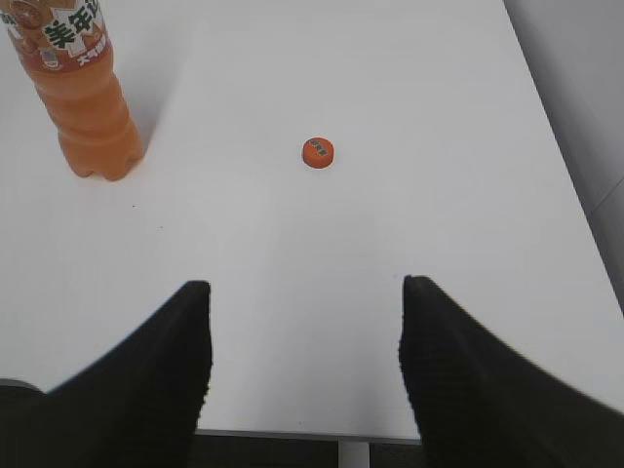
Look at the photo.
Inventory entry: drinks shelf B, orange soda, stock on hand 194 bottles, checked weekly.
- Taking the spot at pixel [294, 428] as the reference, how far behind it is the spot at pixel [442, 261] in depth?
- roughly 8.2 centimeters
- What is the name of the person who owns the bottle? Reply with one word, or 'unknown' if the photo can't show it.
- Unknown
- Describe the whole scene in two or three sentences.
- A mostly bare white tabletop is seen from above, with two dark gripper fingers reaching in from the bottom edge. A bottle of orange liquid stands at the upper left, partly out of view. A small round orange object that looks like a cap lies on the table above the centre of the view.
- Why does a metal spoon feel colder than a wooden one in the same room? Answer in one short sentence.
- Metal conducts heat away from your hand faster than wood does.
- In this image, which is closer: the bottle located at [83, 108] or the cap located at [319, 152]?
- the bottle
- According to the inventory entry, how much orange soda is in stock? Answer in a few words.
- 194 bottles
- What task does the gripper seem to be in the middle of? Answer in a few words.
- Possibly reaching for a tabletop item
